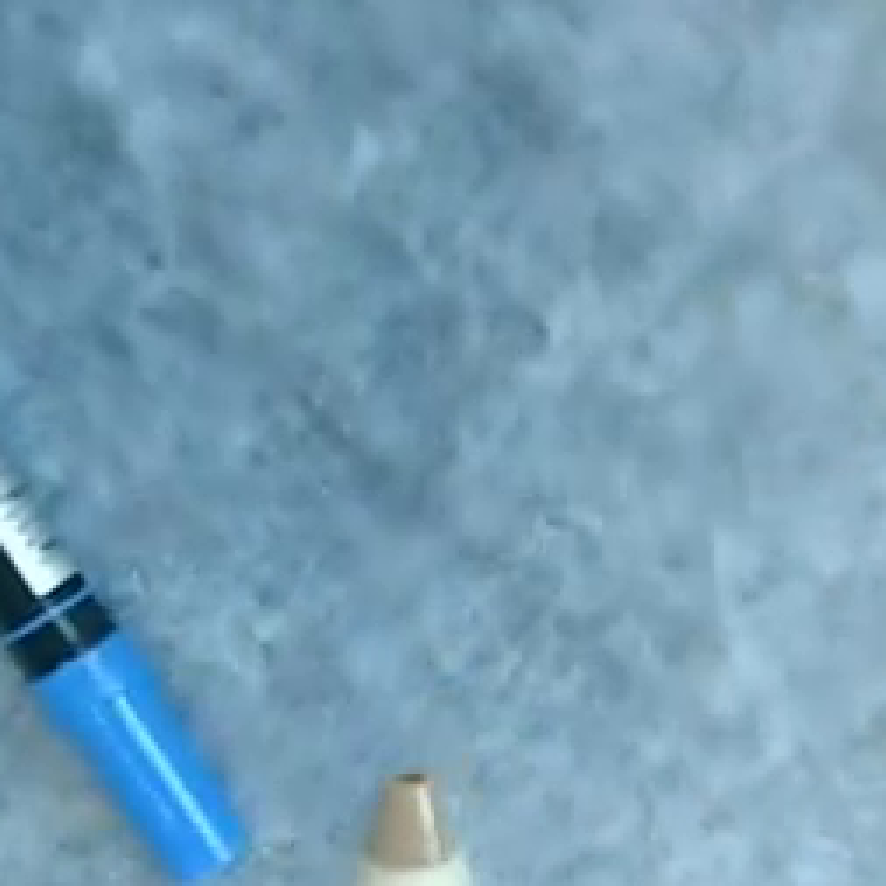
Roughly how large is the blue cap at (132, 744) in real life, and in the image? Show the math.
True size ~ 2.5 cm
Edges: (77, 655), (212, 873)
Size in the image = sqrt((212 - 77)**2 + (873 - 655)**2) = 256 px
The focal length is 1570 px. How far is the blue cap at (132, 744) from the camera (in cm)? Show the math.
Depth = focal length * true size / size in the image = 1570 * 2.5 / 256 = 15.3 cm
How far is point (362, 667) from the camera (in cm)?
15.6
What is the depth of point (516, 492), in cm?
15.2
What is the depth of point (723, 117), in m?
0.145
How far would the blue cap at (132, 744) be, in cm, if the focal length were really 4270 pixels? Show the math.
Depth = focal length * true size / size in the image = 4270 * 2.5 / 256 = 41.7 cm
